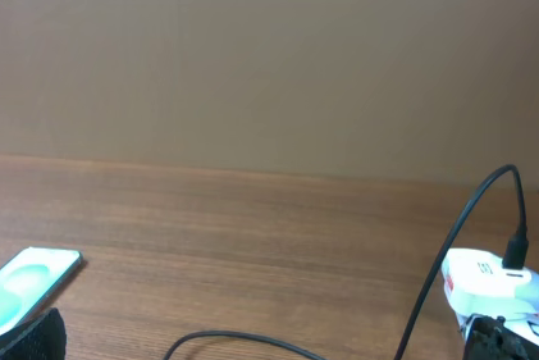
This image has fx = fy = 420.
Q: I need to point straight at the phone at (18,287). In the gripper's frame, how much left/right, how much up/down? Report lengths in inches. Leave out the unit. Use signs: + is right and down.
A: [-9, 7]
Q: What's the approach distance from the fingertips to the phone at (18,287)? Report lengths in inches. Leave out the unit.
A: 9
